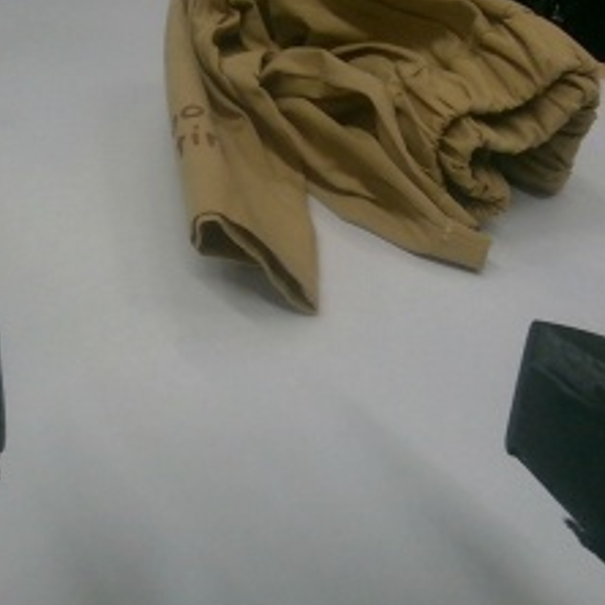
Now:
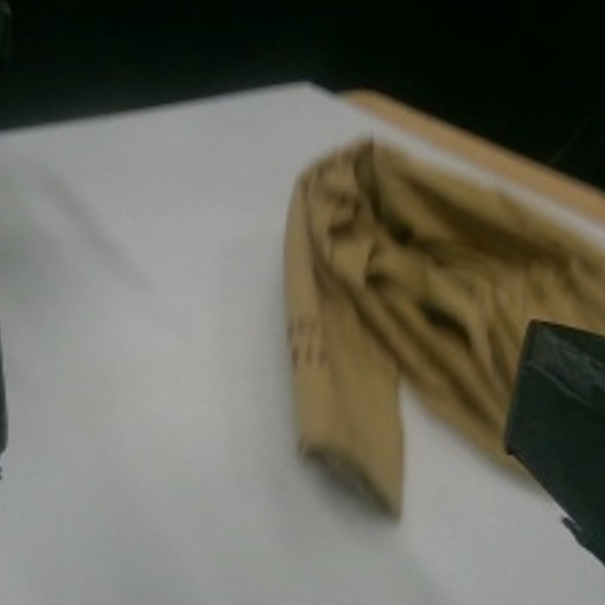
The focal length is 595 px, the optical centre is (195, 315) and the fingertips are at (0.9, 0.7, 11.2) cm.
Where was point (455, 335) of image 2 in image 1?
[361, 129]
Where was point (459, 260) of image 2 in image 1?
[358, 54]
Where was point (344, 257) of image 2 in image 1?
[234, 67]
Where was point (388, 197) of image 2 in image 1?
out of view
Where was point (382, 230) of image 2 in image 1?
[274, 42]
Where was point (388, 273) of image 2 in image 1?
[282, 70]
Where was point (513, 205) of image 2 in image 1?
out of view
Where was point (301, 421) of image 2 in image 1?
[189, 198]
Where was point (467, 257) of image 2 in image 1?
[366, 50]
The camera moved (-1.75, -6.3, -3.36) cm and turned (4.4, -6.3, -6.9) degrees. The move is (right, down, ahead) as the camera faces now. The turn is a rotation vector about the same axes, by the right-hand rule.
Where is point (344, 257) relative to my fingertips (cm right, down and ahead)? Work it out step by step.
In image 1: (234, 67)
Lens distortion: small
Without the rotation = (234, 67) rotated by (-4.4, 6.3, 6.9) degrees = (325, 126)
Shift in y = 126 - 257 = -131 px
Pixels from centre = 126 - 315 = -189 px
Depth = (focal length * move down - pixels from centre * move ahead) / shift = (595 * (-6.3) - (-189) * (-3.36)) / (-131) = (-3748.5 - 635.04) / (-131) = -4383.54 / (-131) = 33.5 cm
Right of the camera = (x - centre x) * depth / focal length = (344 - 195) * 33.5 / 595 = 8.4 cm
Down from the camera = (y - centre y) * depth / focal length = (257 - 315) * 33.5 / 595 = -3.3 cm
From the fingertips = (right, down, depth) - fingertips = (8.4, -3.3, 33.5) - (0.9, 0.7, 11.2) = (7.5, -4.0, 22.3) cm
Between the fingers? no
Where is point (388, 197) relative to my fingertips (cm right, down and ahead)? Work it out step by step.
In image 1: out of view, so can't triangulate
Estimated depth ≈ 32.9 cm
Right of the camera = (x - centre x) * depth / focal length = (388 - 195) * 32.9 / 595 = 10.7 cm
Down from the camera = (y - centre y) * depth / focal length = (197 - 315) * 32.9 / 595 = -6.5 cm
From the fingertips = (right, down, depth) - fingertips = (10.7, -6.5, 32.9) - (0.9, 0.7, 11.2) = (9.8, -7.2, 21.7) cm
Between the fingers? no
